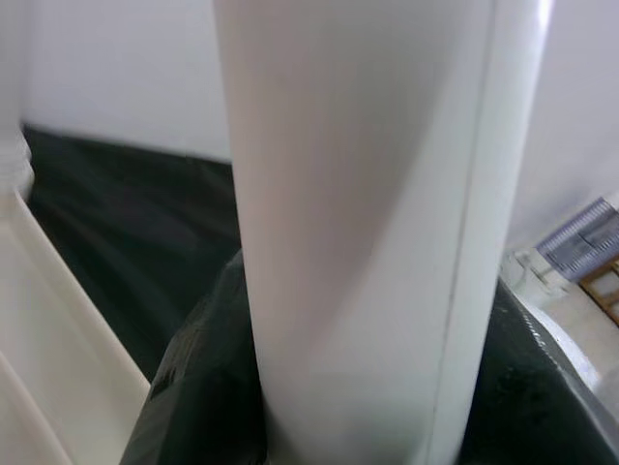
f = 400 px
How far into the scene is the spot at (120, 367), counting from the camera, in millimeters? Return JSON. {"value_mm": 244}
What's the depth of the spot at (321, 49) in this frame, in millimeters? Return JSON. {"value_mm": 48}
How far does the spot at (400, 260) lie from the point of view of this shot, in millimeters? Return JSON. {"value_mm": 56}
How far does the camera sit from the spot at (418, 20), in millimeters? Return JSON. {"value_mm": 45}
Tell me the distance from the viewpoint to the spot at (488, 142). (in millimeters) Return JSON. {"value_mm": 53}
